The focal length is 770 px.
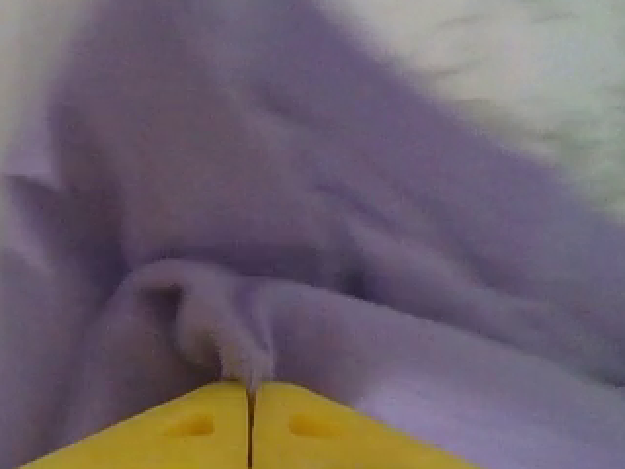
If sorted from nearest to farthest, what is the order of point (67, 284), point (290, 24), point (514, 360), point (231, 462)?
point (231, 462)
point (67, 284)
point (290, 24)
point (514, 360)

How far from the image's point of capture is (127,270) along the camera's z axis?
0.100 m

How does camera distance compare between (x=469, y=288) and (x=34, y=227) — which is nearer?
(x=34, y=227)

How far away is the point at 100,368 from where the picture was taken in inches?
3.76

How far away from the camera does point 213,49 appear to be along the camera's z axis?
10.6 cm

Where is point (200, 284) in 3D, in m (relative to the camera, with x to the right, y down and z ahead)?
(-0.015, 0.007, 0.101)

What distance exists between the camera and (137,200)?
100 mm

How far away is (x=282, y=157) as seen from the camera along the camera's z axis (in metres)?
0.113

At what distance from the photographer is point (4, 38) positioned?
0.088 metres

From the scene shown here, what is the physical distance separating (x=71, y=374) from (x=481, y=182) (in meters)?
0.080

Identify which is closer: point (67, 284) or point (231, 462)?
point (231, 462)

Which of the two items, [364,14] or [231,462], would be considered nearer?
[231,462]

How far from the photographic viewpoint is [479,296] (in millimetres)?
140

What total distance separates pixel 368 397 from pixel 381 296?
18 millimetres

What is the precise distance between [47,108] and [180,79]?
19mm

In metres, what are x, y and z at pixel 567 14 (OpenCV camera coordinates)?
(0.051, -0.044, 0.155)

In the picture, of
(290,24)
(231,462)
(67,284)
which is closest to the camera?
(231,462)

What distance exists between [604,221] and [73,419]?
11.5 centimetres

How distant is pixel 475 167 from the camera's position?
0.139m

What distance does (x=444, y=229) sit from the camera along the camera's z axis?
135mm

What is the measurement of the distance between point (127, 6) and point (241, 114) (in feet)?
0.071

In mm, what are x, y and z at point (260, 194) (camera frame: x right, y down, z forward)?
(-8, -6, 110)

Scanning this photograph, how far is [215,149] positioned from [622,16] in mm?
106
